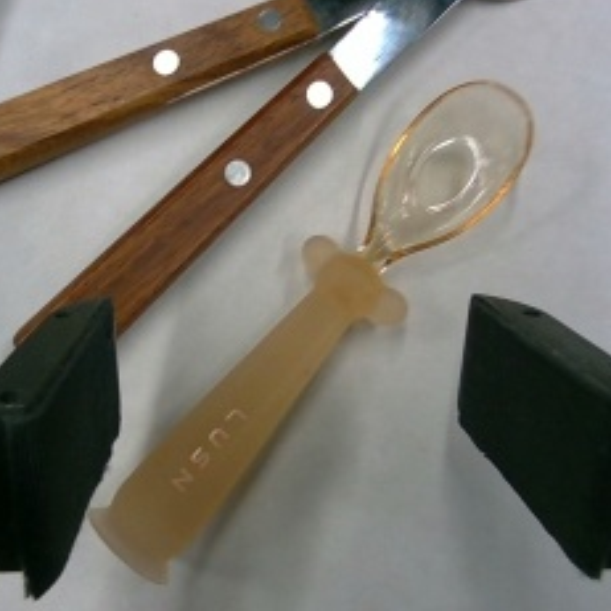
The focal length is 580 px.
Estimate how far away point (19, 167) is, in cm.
13.8
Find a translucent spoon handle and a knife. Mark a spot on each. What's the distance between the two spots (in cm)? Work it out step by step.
Translucent spoon handle: at (173, 493), depth ~ 11.3 cm
Knife: at (136, 271), depth ~ 12.7 cm
Difference in the image plane ~ 4.5 cm
Depth difference = 12.7 - 11.3 = 1.4 cm
Straight-line distance = sqrt(difference in the image plane**2 + depth difference**2) = sqrt(4.5**2 + 1.4**2) = 4.7 cm
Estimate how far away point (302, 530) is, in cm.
12.6
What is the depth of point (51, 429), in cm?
6.8
